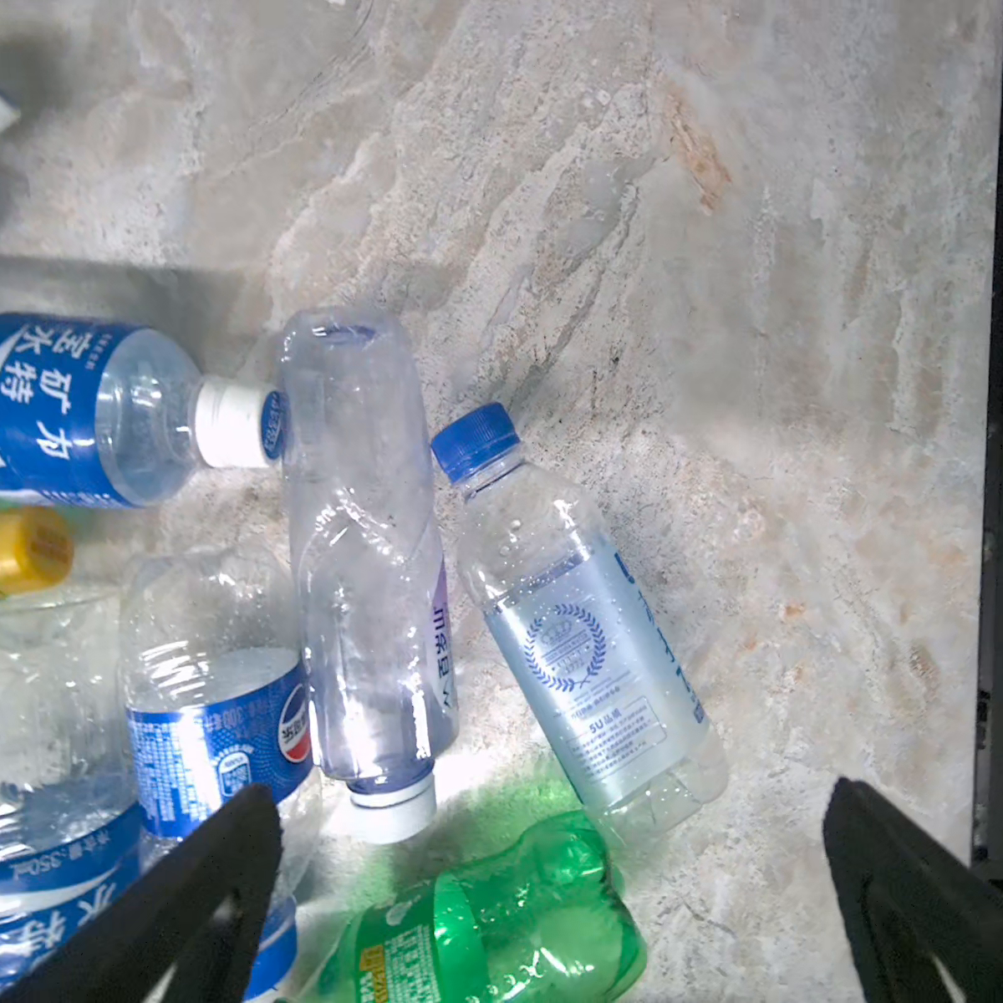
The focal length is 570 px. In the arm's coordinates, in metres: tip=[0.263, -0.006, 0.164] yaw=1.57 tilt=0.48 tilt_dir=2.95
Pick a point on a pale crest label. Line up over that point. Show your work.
Pale crest label: pixel (583, 661)
Spot straight below the gripper: (511, 644)
Error right in the image: about 0.026 m
Error up in the image: about -0.005 m
Image right, in the arm's axes = (cos(yaw), sin(yaw)) = (cos(1.57), sin(1.57)) = (0.001, 1.000)
Image up, in the arm's axes = (-sin(yaw), cos(yaw)) = (-1.000, 0.001)
Move = error right * image right + error up * image up = 0.026 * (0.001, 1.000) + (-0.005) * (-1.000, 0.001) = (0.005, 0.026) m
Target = tip + move = (0.263, -0.006) + (0.005, 0.026) = (0.268, 0.020) m
Length of the move = sqrt(0.005^2 + 0.026^2) = 0.026 m
Lined up already (within 0.02 m)? 0.026 >= 0.02, so no
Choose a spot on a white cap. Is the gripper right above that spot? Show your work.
White cap: pixel (394, 817)
Spot straight below the gripper: (511, 644)
Error right in the image: about -0.044 m
Error up in the image: about -0.063 m
Image right, in the arm's axes = (cos(yaw), sin(yaw)) = (cos(1.57), sin(1.57)) = (0.001, 1.000)
Image up, in the arm's axes = (-sin(yaw), cos(yaw)) = (-1.000, 0.001)
Move = error right * image right + error up * image up = -0.044 * (0.001, 1.000) + (-0.063) * (-1.000, 0.001) = (0.063, -0.044) m
Target = tip + move = (0.263, -0.006) + (0.063, -0.044) = (0.326, -0.050) m
Length of the move = sqrt(0.063^2 + (-0.044)^2) = 0.077 m
Lined up (within 0.02 m)? 0.077 >= 0.02, so no
